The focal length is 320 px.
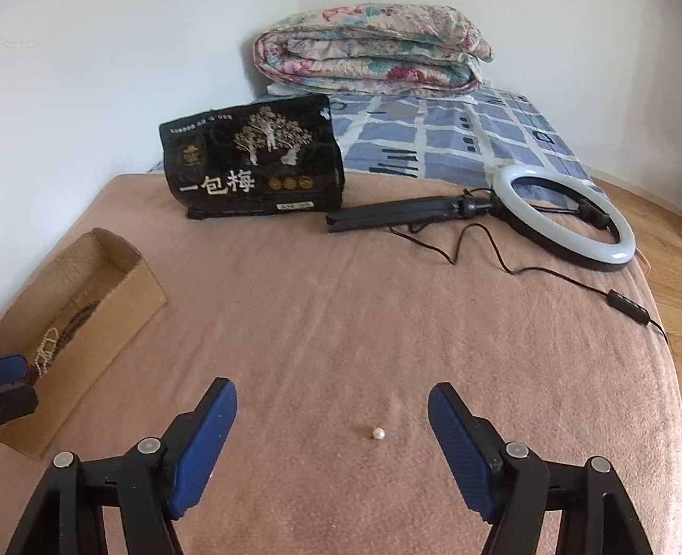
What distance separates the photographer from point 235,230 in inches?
15.67

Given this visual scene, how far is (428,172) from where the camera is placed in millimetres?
504

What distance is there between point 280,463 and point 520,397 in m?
0.196

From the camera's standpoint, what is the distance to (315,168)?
36.3cm

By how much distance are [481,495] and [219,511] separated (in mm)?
198

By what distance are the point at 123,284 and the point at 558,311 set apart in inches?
17.07

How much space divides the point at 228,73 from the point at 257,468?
1.055 meters

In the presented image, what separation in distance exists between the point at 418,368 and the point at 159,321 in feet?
0.852

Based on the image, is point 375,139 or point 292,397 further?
point 375,139

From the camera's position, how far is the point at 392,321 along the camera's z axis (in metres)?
0.284

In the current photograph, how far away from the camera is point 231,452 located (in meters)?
0.204

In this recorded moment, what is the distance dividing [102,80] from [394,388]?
0.773 m

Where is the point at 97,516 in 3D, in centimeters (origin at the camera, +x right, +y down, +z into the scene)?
(-6.6, 6.3, 4.8)

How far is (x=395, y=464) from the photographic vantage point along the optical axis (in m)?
0.194

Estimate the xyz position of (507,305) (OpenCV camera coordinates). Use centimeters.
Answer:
(16.6, 2.6, 28.8)

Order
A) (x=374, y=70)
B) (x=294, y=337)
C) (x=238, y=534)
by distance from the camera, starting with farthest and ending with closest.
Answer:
(x=374, y=70), (x=294, y=337), (x=238, y=534)

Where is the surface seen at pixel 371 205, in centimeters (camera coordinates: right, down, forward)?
(3.6, -8.4, 36.9)

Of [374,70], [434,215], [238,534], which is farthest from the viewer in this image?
[374,70]

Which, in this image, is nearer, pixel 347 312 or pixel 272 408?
pixel 272 408

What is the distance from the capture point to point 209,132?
1.149 feet

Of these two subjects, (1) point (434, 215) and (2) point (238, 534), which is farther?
(1) point (434, 215)

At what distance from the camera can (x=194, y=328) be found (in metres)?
0.288

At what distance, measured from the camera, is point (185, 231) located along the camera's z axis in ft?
1.346
